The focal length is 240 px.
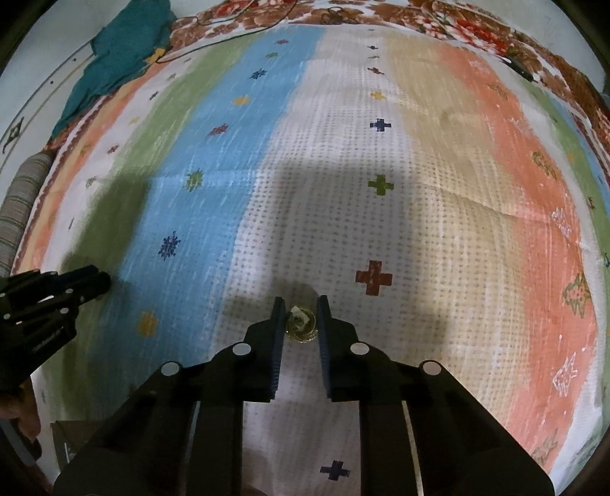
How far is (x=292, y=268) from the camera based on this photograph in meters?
0.130

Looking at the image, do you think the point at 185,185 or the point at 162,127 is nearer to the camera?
the point at 185,185

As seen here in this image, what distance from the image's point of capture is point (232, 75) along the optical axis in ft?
0.771

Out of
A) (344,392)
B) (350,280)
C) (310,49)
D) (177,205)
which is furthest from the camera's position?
(310,49)

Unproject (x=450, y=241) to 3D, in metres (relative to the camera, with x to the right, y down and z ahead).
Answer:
(0.088, -0.005, 0.121)

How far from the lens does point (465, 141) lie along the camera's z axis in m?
0.150

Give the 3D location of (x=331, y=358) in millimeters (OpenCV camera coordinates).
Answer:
(9, 38, 75)

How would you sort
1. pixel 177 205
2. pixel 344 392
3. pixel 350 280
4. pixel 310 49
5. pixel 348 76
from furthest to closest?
pixel 310 49 → pixel 348 76 → pixel 177 205 → pixel 350 280 → pixel 344 392

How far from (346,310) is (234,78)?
295 mm

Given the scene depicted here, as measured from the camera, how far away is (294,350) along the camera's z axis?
11.4 centimetres

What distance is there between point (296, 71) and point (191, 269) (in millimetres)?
242

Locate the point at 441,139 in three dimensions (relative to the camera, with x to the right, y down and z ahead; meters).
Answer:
(0.111, -0.089, 0.152)

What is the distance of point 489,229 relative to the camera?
0.119 m

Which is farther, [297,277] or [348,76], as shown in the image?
[348,76]

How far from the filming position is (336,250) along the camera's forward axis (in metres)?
0.130

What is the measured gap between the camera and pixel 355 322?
0.376 ft

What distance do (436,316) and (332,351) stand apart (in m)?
0.068

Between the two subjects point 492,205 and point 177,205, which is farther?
point 177,205

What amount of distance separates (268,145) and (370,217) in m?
0.098

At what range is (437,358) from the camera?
0.330 ft

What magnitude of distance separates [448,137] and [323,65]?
171 mm

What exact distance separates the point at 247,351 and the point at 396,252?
93 millimetres

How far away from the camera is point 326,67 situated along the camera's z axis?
8.34 inches
